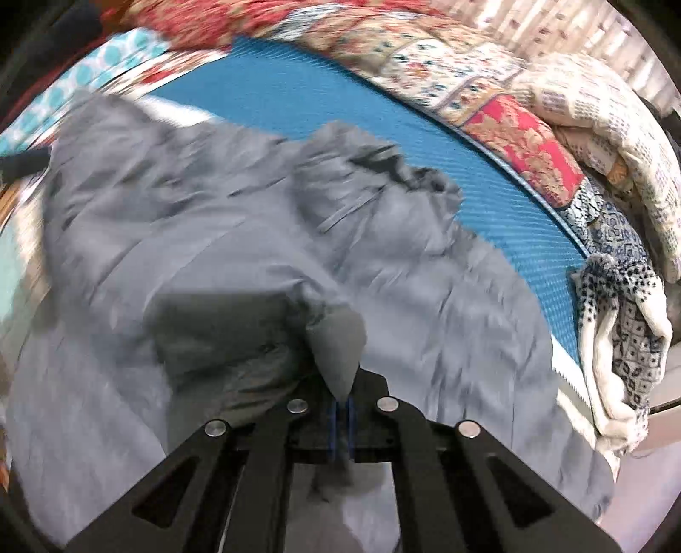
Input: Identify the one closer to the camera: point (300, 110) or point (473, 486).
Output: point (473, 486)
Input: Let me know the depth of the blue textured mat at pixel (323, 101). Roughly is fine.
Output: 33 centimetres
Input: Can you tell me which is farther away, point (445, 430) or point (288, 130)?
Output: point (288, 130)
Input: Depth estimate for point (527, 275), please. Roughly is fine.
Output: 27 centimetres
